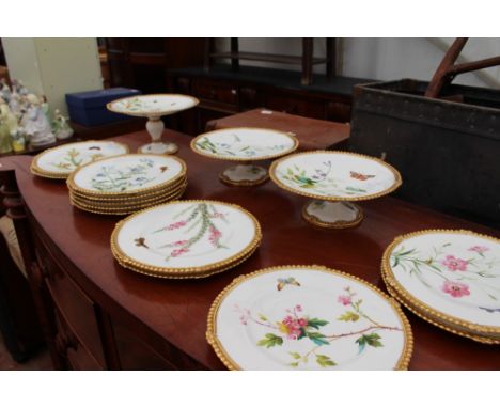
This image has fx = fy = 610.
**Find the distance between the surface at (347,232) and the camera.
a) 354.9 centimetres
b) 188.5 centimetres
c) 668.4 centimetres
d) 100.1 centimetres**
d

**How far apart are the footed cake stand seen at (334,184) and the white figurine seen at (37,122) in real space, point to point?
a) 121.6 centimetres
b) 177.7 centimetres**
a

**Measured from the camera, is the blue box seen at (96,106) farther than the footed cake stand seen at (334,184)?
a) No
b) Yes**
b

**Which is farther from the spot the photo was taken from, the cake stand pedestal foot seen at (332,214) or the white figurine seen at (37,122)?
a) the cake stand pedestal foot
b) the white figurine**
b

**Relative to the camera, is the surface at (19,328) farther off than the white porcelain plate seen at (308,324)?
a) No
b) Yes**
b

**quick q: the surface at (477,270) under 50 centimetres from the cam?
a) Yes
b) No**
b

